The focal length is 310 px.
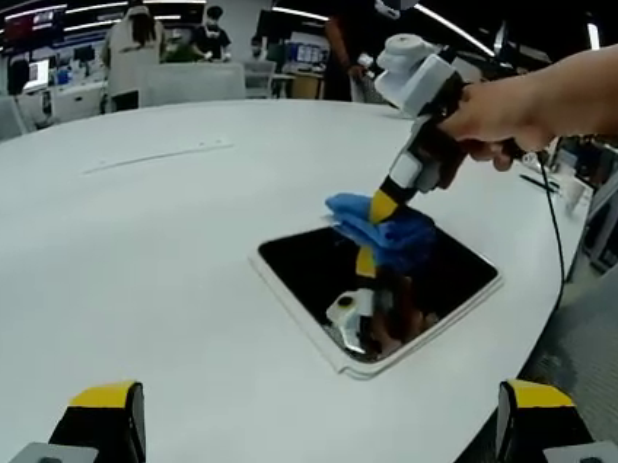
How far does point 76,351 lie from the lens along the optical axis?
6.66 inches

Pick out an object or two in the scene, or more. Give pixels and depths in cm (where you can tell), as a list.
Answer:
- dark rectangular mirror [373, 290]
- large round white table [85, 251]: 26.9 cm
- cable [557, 229]
- blue mesh cloth [378, 227]

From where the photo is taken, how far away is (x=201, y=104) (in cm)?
107.3

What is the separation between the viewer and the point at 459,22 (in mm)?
3829

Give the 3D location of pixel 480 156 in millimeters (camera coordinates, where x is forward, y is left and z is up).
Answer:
(261, -164, 76)

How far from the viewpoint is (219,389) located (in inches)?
6.76

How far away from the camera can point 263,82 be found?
10.633 ft

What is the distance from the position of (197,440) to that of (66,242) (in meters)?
0.280

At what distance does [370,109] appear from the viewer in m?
1.349

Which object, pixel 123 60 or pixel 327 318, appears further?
pixel 123 60

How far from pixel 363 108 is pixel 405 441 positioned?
140.5 cm

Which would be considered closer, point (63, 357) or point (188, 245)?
point (63, 357)

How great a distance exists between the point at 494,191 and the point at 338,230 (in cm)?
48.9

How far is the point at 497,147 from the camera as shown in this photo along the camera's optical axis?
246mm

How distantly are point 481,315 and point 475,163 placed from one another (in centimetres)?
71.7

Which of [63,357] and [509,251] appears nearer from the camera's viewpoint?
[63,357]

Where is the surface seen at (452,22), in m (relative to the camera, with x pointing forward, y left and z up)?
(3.709, -2.235, 3.413)

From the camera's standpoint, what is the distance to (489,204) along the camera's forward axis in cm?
53.3
